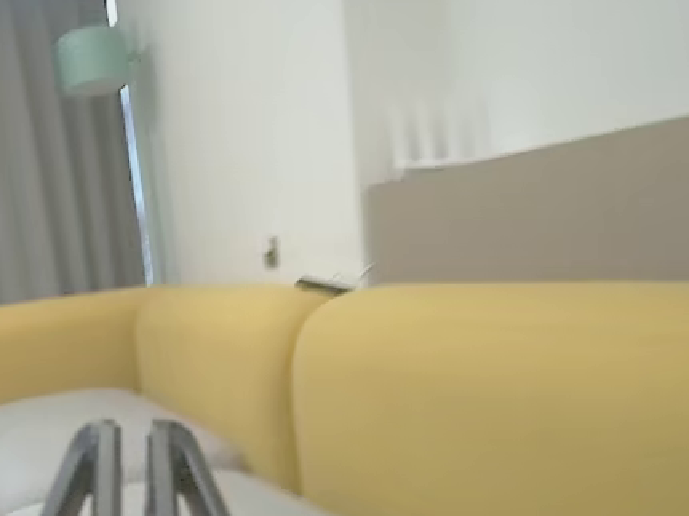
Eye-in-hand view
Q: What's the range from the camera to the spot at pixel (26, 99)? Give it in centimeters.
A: 342.1 cm
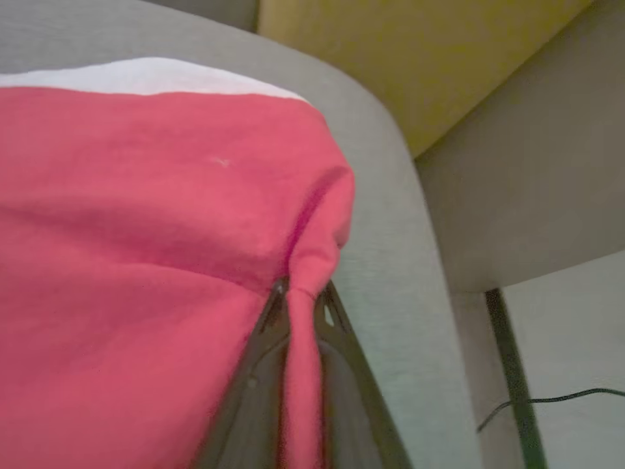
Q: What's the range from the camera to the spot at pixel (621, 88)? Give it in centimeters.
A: 33.2 cm
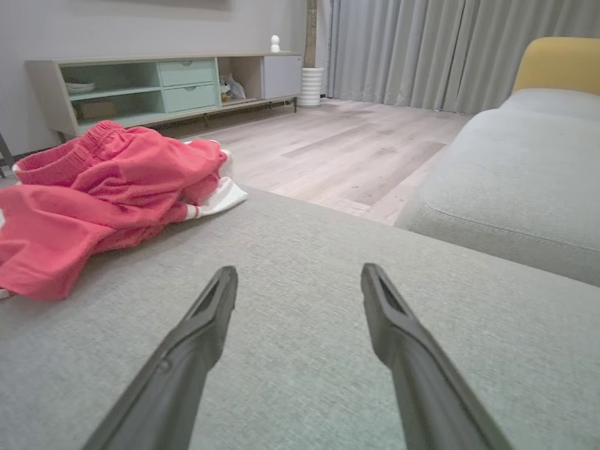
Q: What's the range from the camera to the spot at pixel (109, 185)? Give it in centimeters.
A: 27.0 cm
